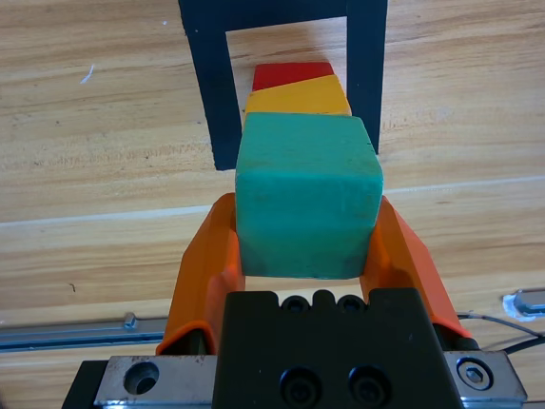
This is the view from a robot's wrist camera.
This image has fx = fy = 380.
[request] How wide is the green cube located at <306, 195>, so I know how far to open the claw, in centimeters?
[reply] Roughly 3.9 cm
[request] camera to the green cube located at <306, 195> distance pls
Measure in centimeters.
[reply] Roughly 10.2 cm
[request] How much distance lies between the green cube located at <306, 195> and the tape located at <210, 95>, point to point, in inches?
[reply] Roughly 5.1 in
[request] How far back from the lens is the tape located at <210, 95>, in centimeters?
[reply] Roughly 21.1 cm
